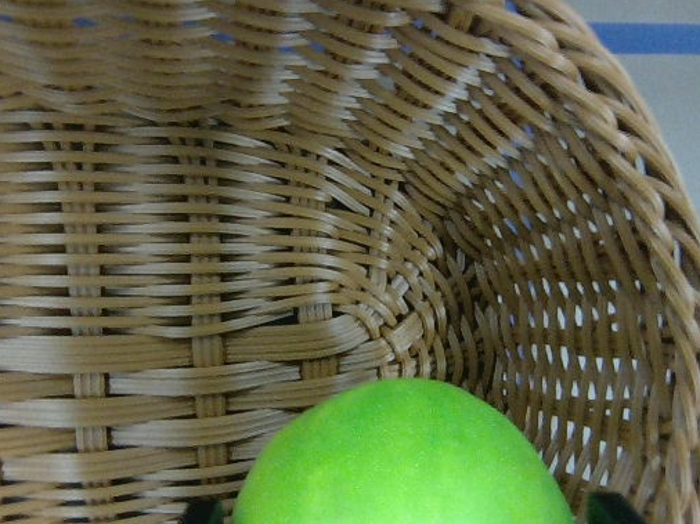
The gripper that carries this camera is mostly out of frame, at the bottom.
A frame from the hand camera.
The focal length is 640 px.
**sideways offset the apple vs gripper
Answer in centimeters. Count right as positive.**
-0.2

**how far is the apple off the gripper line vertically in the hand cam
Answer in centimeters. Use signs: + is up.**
1.5

